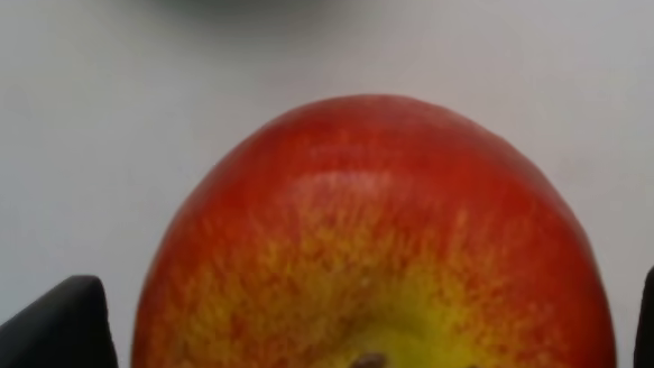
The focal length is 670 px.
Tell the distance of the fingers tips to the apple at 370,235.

0.030 m

